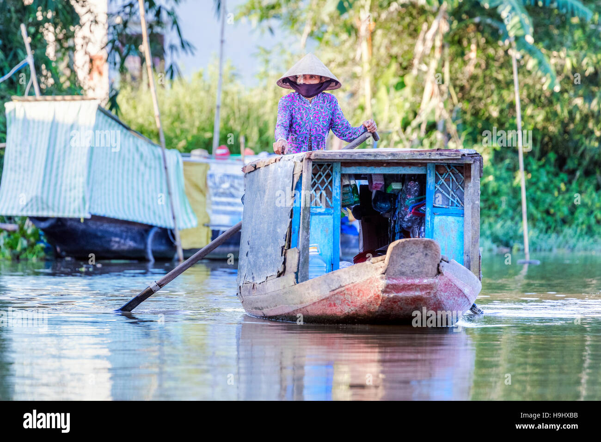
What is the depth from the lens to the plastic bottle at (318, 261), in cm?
563.7
